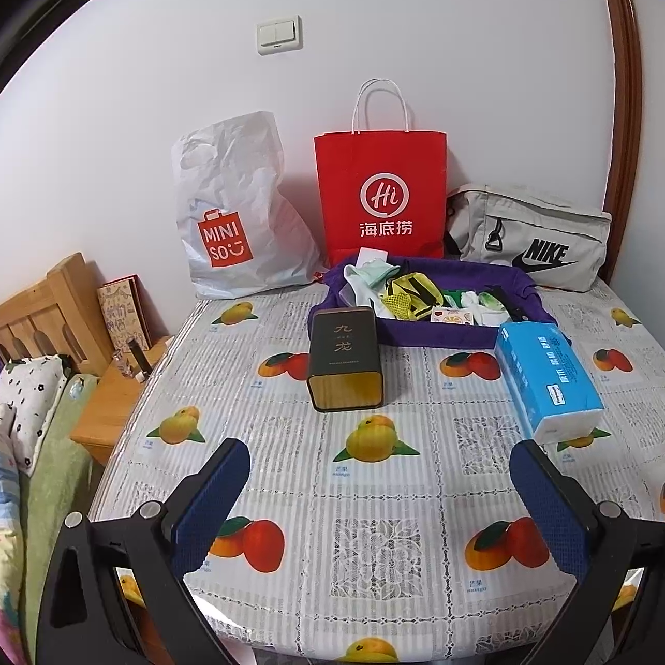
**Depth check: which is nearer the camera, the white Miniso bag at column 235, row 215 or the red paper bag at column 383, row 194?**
the white Miniso bag

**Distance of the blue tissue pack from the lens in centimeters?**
~30.8 cm

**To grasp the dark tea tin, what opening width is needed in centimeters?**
~7.6 cm

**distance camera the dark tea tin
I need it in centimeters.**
~34.0 cm

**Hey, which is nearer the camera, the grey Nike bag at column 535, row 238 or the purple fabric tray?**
the purple fabric tray

